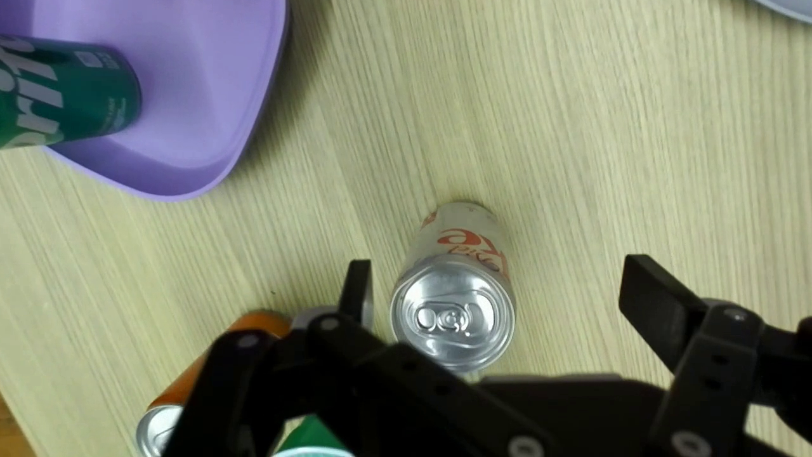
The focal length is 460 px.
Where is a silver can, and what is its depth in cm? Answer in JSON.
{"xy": [452, 299], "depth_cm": 19.7}
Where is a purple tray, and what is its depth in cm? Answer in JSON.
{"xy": [198, 45], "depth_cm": 29.0}
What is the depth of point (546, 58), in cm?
26.6
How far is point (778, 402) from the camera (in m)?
0.115
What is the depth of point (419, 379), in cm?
8.8
